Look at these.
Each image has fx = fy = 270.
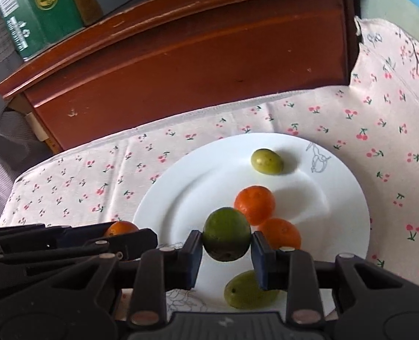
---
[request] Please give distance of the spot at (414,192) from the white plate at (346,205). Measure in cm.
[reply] It comes to 7.2 cm.
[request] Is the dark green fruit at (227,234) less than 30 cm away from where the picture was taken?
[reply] Yes
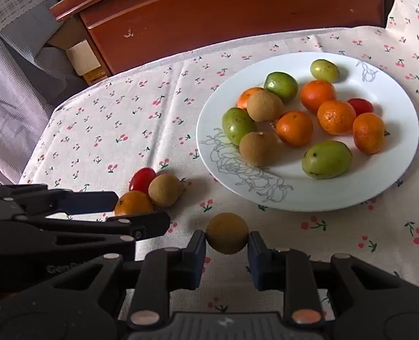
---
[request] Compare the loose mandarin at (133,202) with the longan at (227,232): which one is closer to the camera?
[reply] That would be the longan.
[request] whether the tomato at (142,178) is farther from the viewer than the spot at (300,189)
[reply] Yes
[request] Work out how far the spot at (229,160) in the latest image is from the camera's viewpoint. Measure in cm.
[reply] Around 22.5 cm.
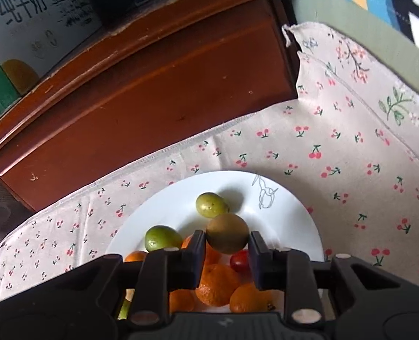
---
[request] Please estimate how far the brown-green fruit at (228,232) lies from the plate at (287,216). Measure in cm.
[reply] About 8.5 cm, straight-line.
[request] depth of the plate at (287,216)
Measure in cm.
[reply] Its depth is about 20.7 cm.
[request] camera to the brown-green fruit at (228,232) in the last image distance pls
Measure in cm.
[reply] Somewhere near 13.9 cm.
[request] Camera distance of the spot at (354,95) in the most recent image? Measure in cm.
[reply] Estimated at 19.8 cm.
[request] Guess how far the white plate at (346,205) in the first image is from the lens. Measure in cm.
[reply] Estimated at 19.7 cm.
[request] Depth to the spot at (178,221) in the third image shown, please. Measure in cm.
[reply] About 25.9 cm from the camera.
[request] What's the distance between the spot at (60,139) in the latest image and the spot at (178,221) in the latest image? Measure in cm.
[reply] Somewhere around 18.7 cm.
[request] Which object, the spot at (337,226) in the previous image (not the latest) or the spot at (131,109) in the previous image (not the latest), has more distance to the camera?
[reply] The spot at (131,109) in the previous image (not the latest) is further away.
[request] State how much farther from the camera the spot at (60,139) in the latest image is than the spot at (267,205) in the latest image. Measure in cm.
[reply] It's 8.3 cm deeper.
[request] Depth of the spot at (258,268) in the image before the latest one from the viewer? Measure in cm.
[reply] It's about 9.6 cm away.
